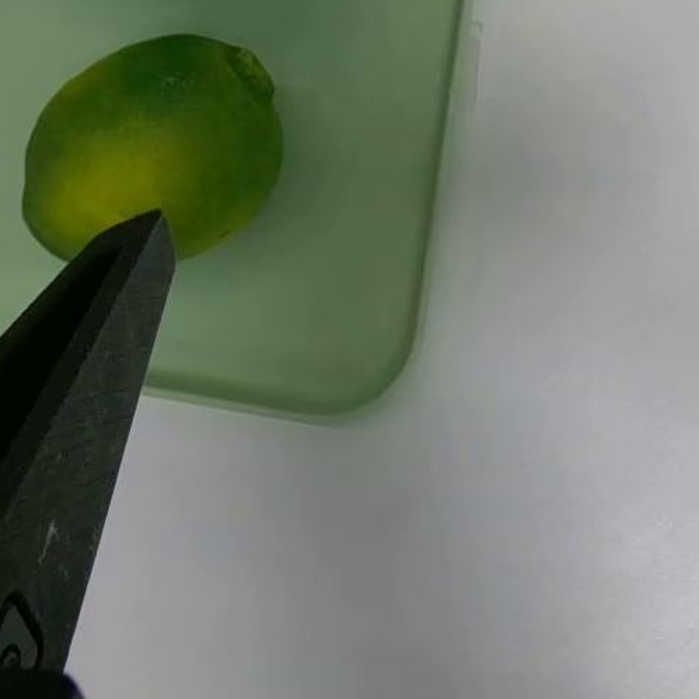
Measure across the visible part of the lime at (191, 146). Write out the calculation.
Real size ≈ 7.6 cm
Edges: (27, 146), (283, 146)
Apparent size = 283 - 27 = 256 px
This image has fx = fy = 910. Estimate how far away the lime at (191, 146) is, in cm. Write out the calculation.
Depth = focal length * real size / apparent size = 910 * 7.6 / 256 = 27.0 cm
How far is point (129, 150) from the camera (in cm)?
25.9
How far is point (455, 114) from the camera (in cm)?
31.1
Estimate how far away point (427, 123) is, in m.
0.311
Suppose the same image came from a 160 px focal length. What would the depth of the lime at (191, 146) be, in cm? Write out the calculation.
Depth = focal length * real size / apparent size = 160 * 7.6 / 256 = 4.8 cm
